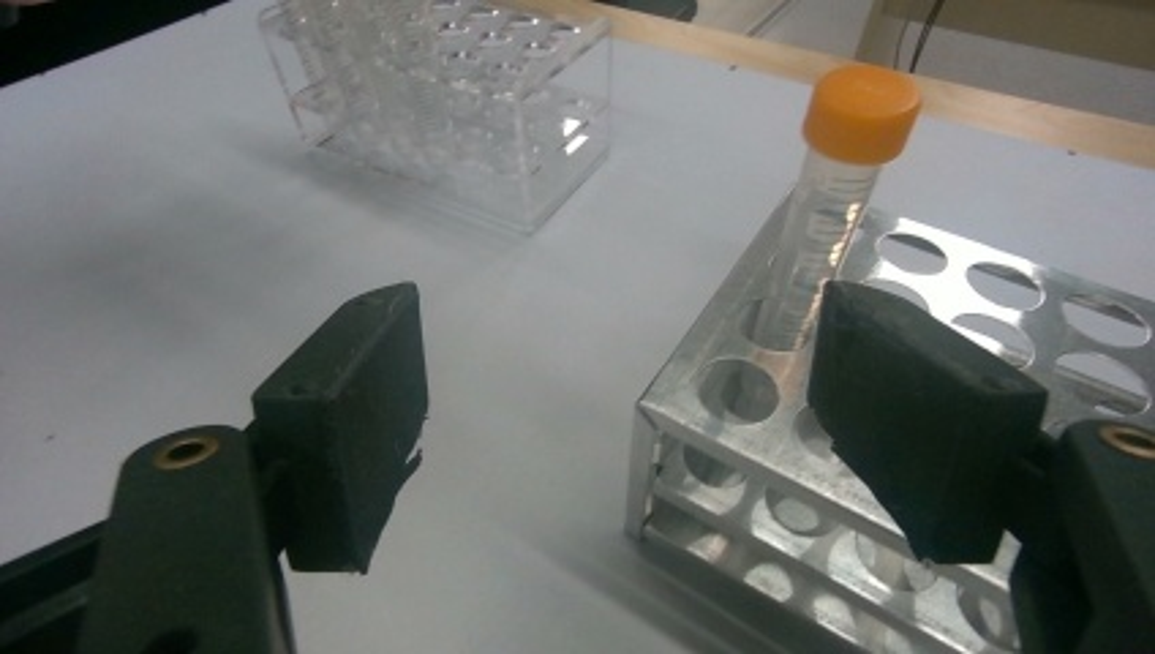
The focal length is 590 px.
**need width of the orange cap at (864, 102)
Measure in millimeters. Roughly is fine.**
Just about 20 mm.

